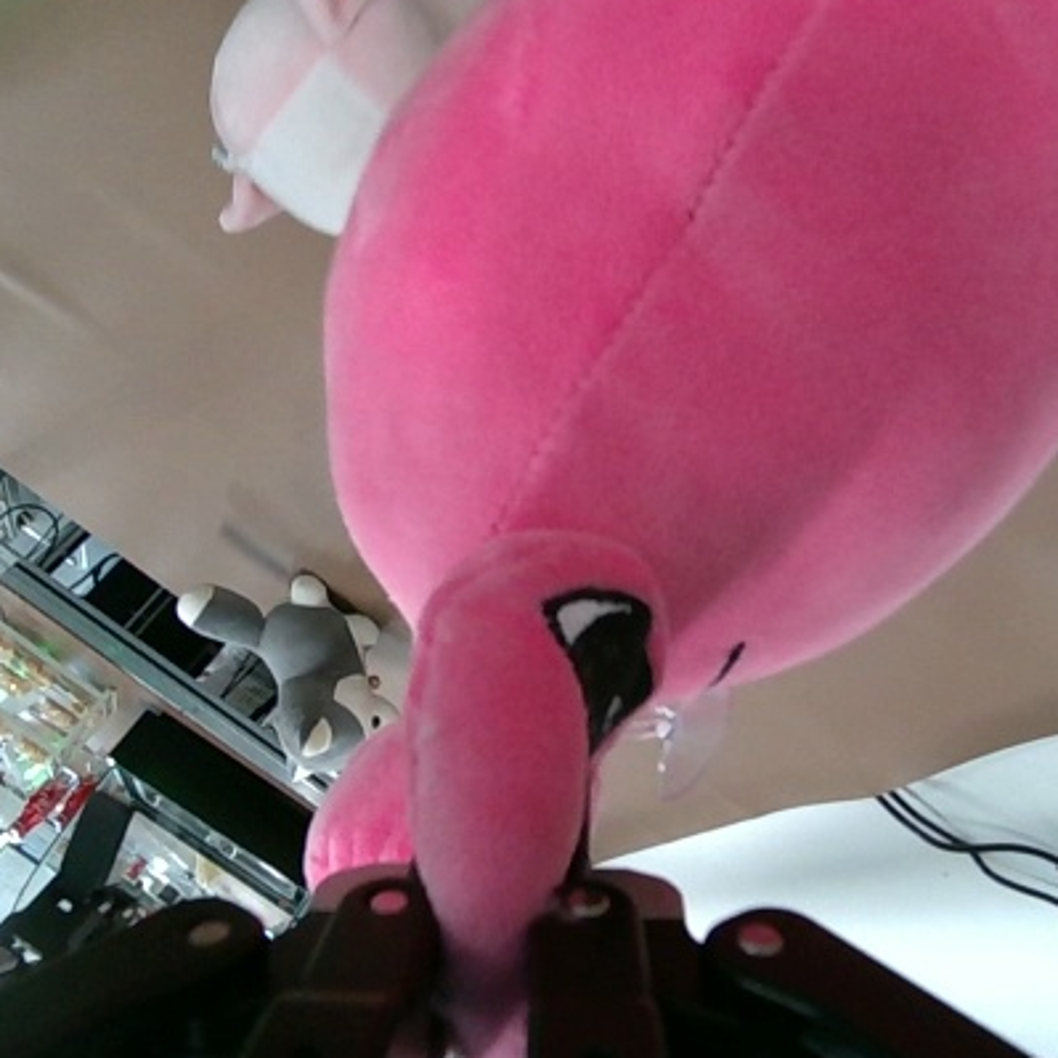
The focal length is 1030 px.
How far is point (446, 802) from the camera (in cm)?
11.8
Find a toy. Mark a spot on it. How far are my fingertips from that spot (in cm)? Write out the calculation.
Where the fingertips would meet: at (513, 871), depth ~ 16.4 cm
Toy: at (733, 258), depth ~ 14.5 cm
Forward = object depth - fingertip depth = 14.5 - 16.4 = -1.9 cm
Right of the fingertips ~ 3.2 cm
Down from the fingertips ~ -9.4 cm
Total distance = sqrt(forward**2 + right**2 + down**2) = sqrt((-1.9)**2 + 3.2**2 + (-9.4)**2) = 10.1 cm
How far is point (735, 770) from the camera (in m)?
0.985
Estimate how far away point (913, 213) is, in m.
0.146
